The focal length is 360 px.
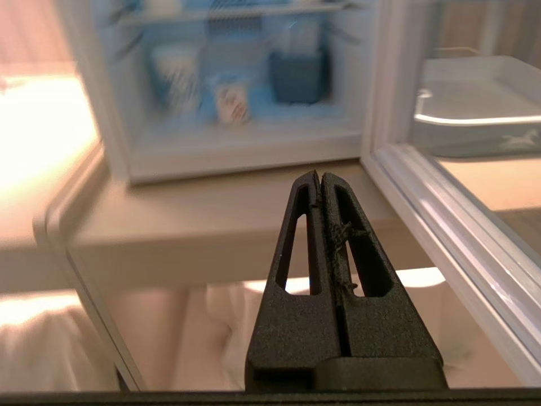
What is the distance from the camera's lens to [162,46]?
1.832 feet

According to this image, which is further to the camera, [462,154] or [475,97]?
[475,97]

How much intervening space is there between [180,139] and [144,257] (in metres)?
0.169

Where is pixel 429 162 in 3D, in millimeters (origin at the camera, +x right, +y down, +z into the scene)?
(175, -45, 397)

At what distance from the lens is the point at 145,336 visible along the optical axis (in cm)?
66.3

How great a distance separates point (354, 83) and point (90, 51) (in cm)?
32.4

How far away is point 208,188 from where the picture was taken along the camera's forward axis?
0.510m

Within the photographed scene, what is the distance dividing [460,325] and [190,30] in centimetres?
74.1

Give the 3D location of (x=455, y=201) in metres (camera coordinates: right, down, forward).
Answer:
(0.176, -0.001, 0.340)

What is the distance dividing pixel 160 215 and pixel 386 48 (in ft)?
1.094

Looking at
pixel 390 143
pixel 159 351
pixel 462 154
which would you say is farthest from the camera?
pixel 159 351

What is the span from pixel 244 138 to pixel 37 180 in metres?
0.314

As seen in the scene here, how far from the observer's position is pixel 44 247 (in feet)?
1.465

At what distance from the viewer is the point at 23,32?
0.957 metres

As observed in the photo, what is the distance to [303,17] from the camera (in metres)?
0.532

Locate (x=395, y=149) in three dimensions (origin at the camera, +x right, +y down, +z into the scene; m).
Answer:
(0.148, -0.063, 0.429)

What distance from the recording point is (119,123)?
47.0 centimetres

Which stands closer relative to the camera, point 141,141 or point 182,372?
point 141,141

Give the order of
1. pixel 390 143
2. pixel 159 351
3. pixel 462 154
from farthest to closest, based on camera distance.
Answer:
pixel 159 351
pixel 462 154
pixel 390 143

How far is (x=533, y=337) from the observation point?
23.4 cm

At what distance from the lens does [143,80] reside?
54.2 centimetres

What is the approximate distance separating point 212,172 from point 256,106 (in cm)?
15.2

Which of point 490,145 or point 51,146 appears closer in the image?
point 490,145
